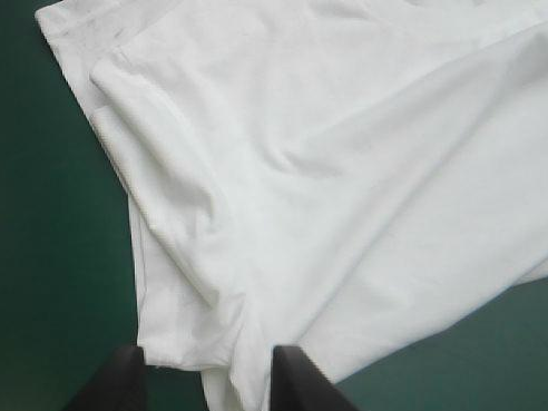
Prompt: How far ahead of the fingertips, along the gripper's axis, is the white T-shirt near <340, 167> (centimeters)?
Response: ~25.6 cm.

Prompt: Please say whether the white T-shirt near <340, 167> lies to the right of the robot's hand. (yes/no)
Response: Yes.

